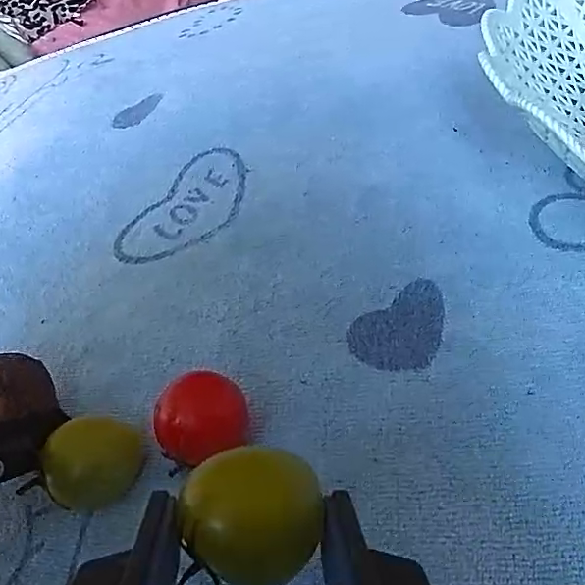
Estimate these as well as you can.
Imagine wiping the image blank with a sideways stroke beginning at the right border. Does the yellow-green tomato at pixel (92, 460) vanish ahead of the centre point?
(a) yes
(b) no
(b)

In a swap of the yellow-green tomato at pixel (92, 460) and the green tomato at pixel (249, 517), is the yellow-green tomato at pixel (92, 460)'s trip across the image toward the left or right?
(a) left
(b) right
(b)

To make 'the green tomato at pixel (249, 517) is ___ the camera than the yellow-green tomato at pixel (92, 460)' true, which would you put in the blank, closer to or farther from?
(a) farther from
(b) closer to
(b)

